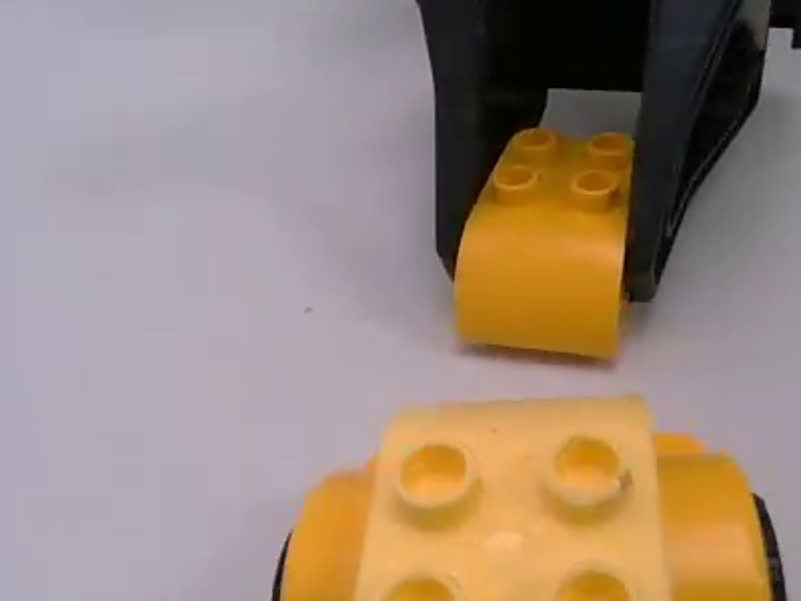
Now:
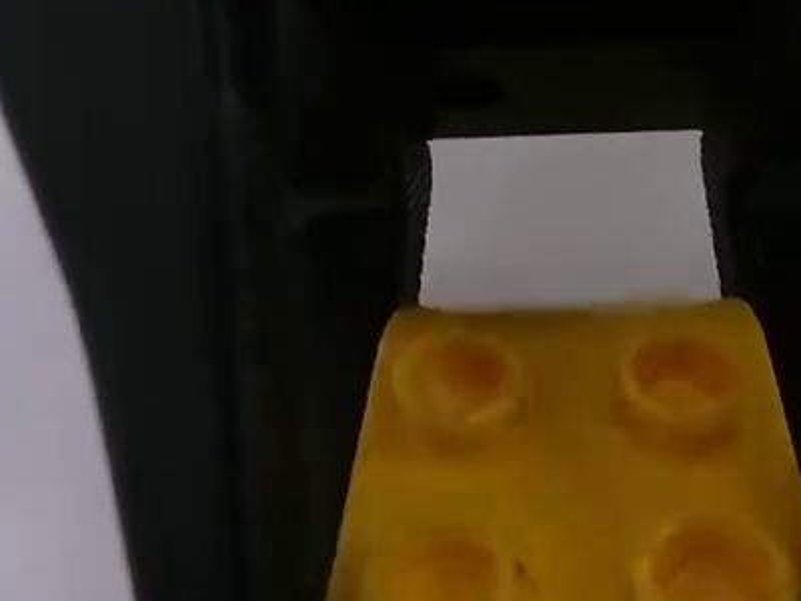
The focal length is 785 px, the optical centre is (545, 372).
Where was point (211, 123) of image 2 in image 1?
moved
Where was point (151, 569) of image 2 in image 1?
moved
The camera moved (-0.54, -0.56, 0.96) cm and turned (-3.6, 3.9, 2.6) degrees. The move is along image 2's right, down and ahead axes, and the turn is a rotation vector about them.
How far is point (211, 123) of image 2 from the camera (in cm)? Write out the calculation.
Same point in image 1: it moved, so can't triangulate
Depth ≈ 4.0 cm
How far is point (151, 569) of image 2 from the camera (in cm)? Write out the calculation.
Same point in image 1: it moved, so can't triangulate
Depth ≈ 4.3 cm
